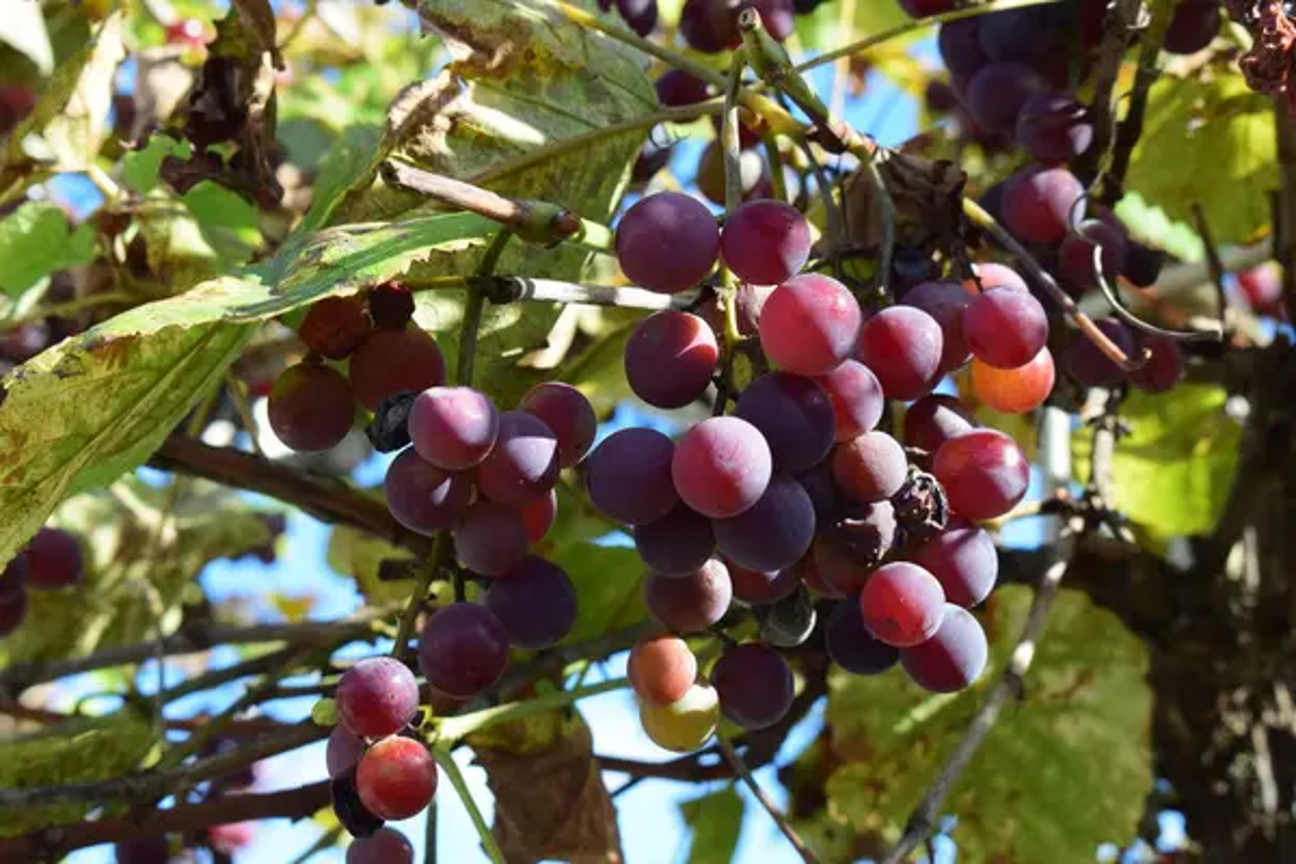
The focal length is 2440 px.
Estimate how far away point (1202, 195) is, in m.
0.666
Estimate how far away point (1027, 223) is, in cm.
52.0
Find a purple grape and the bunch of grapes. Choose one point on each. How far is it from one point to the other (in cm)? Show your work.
Purple grape: pixel (770, 528), depth ≈ 41.5 cm
Bunch of grapes: pixel (806, 469), depth ≈ 43.3 cm
Offset across the image ≈ 1.2 cm
Depth offset = 43.3 − 41.5 = 1.8 cm
Straight-line distance = √(offset across the image² + depth offset²) = √(1.2² + 1.8²) = 2.2 cm
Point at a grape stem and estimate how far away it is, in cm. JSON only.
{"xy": [519, 711], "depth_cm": 47.6}
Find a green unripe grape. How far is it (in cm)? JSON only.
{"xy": [683, 720], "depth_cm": 45.4}
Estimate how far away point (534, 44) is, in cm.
50.4
